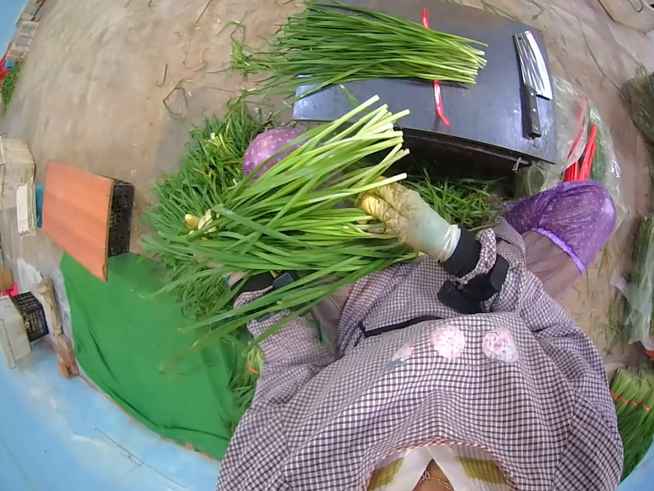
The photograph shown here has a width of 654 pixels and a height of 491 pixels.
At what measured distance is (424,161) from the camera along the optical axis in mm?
696

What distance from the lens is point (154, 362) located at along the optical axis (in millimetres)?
1046

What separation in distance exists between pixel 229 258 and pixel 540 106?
696mm

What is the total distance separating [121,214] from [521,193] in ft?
4.678

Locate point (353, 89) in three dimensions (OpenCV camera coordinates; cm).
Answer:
(5.7, -32.0, 50.5)

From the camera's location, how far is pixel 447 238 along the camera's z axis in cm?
31.1

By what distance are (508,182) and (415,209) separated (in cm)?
59.7

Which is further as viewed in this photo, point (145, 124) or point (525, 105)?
point (145, 124)

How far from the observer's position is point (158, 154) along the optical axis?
92.0 centimetres

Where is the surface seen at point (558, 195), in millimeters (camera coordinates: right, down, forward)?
(438, -95, 384)

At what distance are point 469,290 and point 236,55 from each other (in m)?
1.029

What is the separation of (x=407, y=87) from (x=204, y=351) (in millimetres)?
1112

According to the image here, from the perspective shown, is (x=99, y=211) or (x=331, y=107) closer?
(x=331, y=107)

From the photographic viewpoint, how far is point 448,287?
35.5cm

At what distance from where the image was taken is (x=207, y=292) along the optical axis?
2.256 feet

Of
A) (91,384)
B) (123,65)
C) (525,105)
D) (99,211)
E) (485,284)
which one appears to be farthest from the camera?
(91,384)

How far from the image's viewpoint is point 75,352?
114.6cm

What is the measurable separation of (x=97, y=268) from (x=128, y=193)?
358 mm

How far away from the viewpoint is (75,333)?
1.126 m

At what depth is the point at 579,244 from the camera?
1.064ft

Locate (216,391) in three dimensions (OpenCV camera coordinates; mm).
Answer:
(-475, 635, 1020)

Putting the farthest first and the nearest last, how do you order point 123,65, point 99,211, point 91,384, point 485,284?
point 91,384
point 123,65
point 99,211
point 485,284

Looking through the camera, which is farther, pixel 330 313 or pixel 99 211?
pixel 99 211
